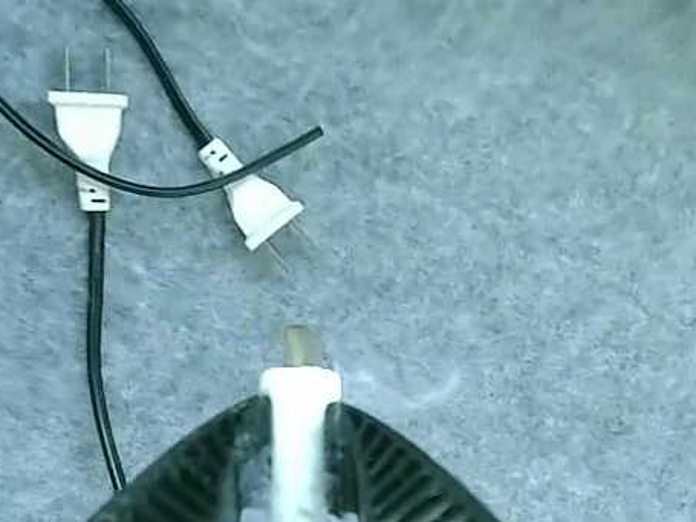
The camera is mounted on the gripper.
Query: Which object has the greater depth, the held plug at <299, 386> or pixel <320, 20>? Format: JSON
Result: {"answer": "pixel <320, 20>"}
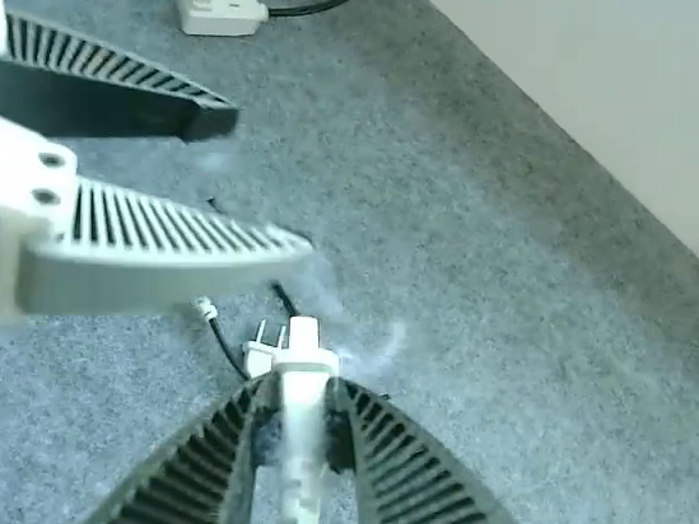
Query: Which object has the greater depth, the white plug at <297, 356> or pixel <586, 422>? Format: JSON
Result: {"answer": "pixel <586, 422>"}
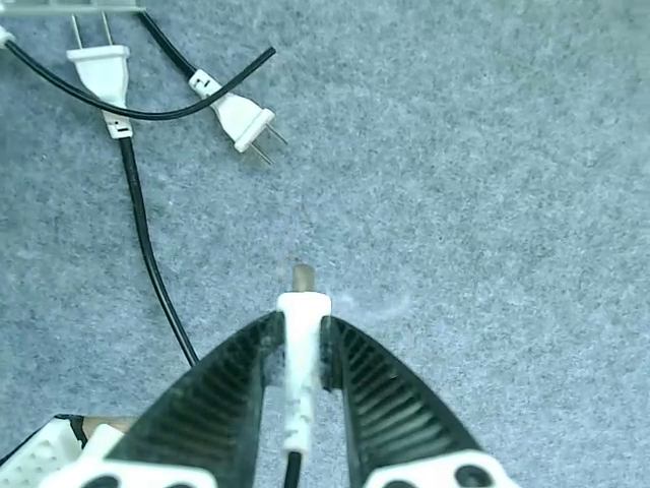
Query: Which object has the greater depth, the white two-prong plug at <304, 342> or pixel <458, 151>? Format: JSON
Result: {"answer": "pixel <458, 151>"}
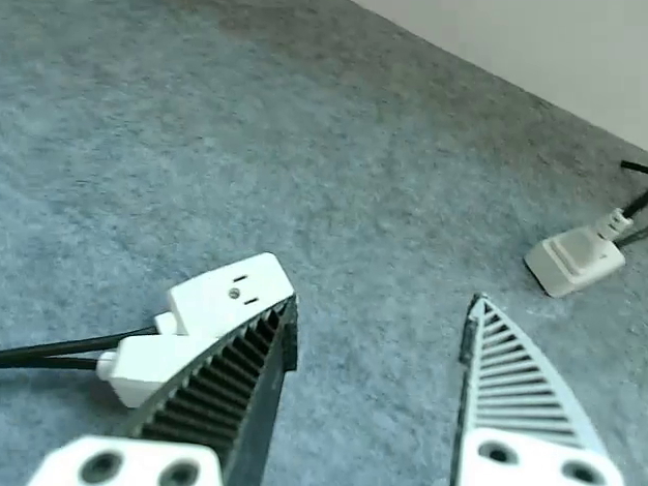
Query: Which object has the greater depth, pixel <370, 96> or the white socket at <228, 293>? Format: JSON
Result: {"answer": "pixel <370, 96>"}
